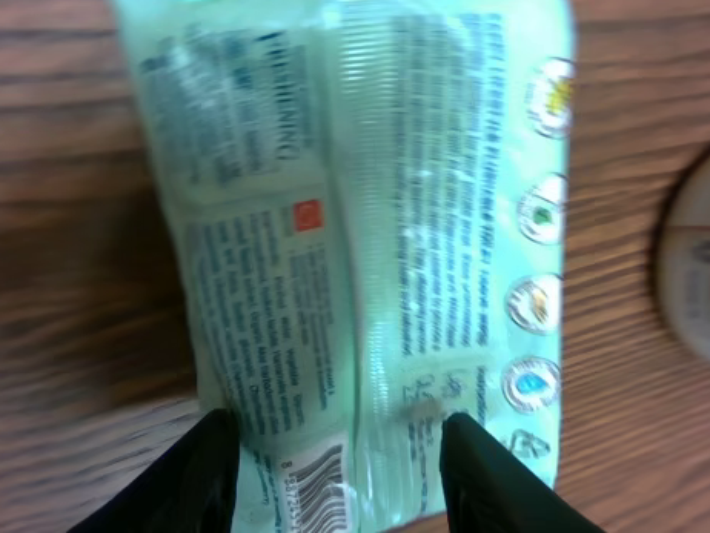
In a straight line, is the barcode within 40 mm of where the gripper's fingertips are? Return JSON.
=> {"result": true}
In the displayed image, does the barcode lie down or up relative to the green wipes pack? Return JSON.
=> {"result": "down"}
